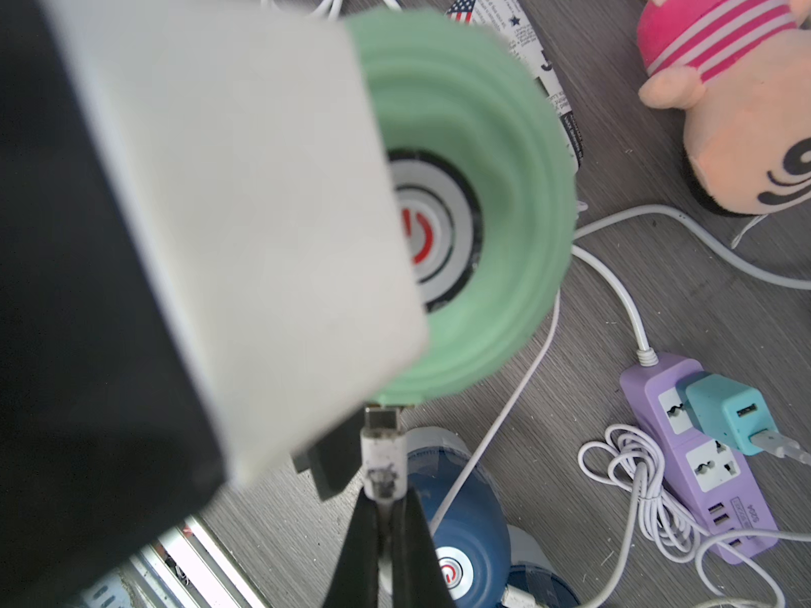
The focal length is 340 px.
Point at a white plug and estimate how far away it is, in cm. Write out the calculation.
Pixel: (382, 458)
Endpoints: (362, 457), (407, 455)
Size in the image = √((407 − 362)² + (457 − 455)²) = 45 px
True size ≈ 1.0 cm
Depth = focal length × true size ÷ size in the image = 340 × 1.0 ÷ 45 = 7.6 cm
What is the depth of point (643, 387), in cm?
27.1
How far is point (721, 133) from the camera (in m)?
0.231
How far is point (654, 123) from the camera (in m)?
0.288
